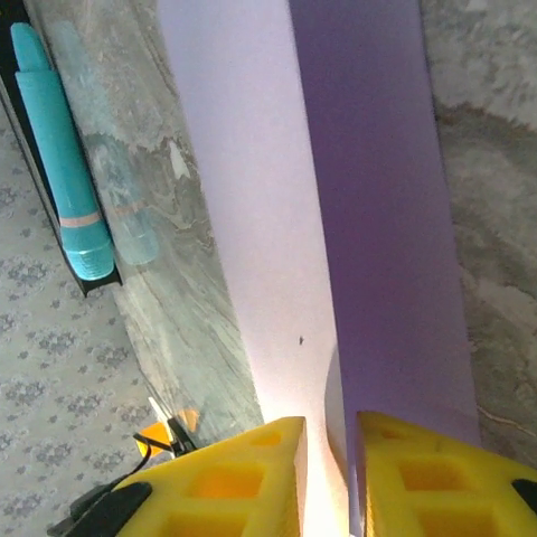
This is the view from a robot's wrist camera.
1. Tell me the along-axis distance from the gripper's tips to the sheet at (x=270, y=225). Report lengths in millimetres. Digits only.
43
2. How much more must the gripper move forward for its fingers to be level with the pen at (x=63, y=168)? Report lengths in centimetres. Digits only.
33.8
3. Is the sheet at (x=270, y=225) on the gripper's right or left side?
left
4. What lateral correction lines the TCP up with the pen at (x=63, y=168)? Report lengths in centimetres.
24.7 left
